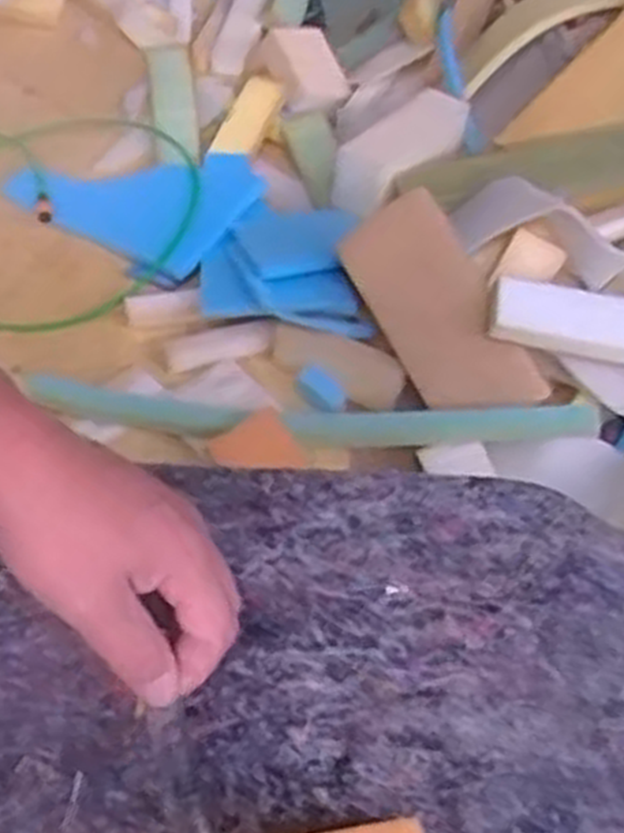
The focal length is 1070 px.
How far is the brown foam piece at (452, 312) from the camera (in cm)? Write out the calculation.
Edges: (400, 195), (528, 407)
Physical size: about 32.8 cm
Size in pixels = sqrt((528 - 400)^2 + (407 - 195)^2) = 248 px
Distance = focal length * physical size / size in pixels = 1070 * 32.8 / 248 = 141.5 cm
